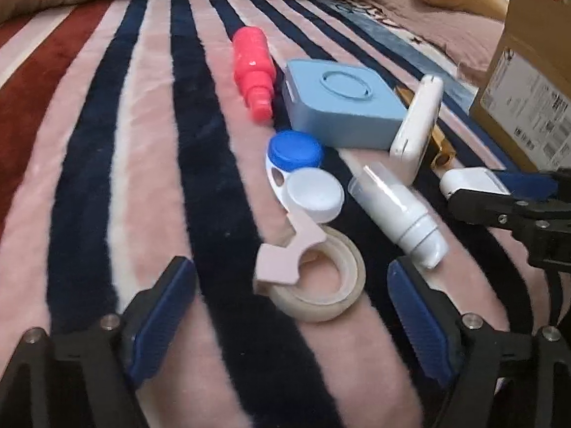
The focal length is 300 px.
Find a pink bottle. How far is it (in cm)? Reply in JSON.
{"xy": [254, 78], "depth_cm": 20.6}
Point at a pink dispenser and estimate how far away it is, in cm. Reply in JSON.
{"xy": [317, 270], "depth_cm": 13.0}
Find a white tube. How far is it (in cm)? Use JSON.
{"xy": [401, 213], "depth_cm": 14.0}
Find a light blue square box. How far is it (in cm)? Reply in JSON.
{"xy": [342, 102], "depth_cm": 19.1}
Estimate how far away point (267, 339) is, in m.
0.103
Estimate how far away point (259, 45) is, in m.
0.235
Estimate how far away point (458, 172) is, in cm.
17.7
